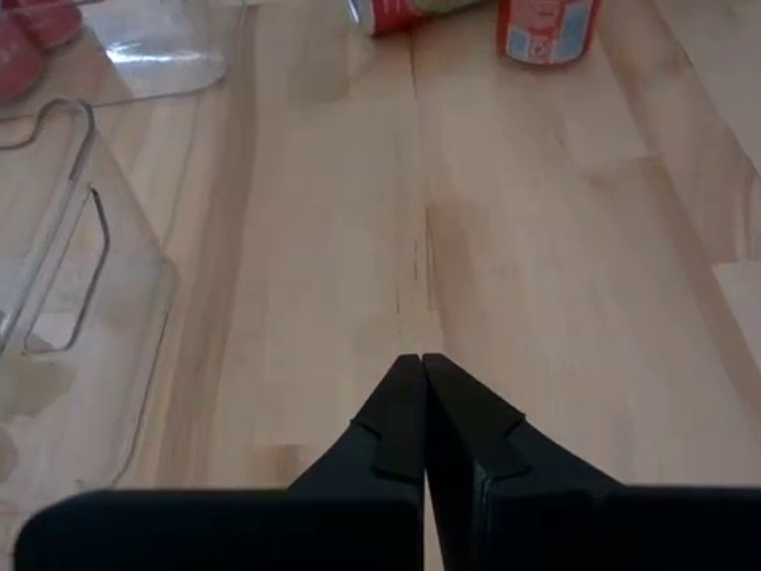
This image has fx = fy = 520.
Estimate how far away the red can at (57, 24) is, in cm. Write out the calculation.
True size ≈ 4.9 cm
Opposite edges: (19, 24), (81, 24)
Size in the image = 81 - 19 = 62 px
Depth = focal length * true size / size in the image = 520 * 4.9 / 62 = 41.1 cm
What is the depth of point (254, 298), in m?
0.287
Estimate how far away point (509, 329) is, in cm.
25.6
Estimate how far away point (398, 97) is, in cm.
36.2
